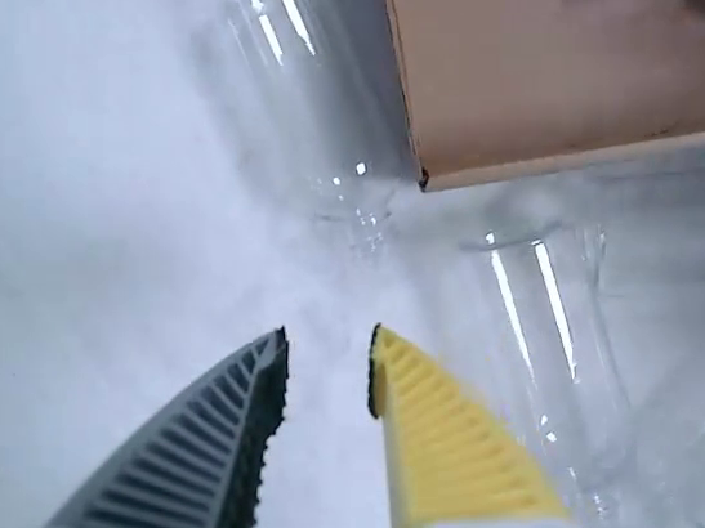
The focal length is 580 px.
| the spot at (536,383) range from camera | 9.3 in |
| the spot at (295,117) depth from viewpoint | 9.2 in |
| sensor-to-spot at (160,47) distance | 9.3 in |
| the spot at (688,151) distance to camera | 8.8 in |
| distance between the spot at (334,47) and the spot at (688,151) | 5.6 in |
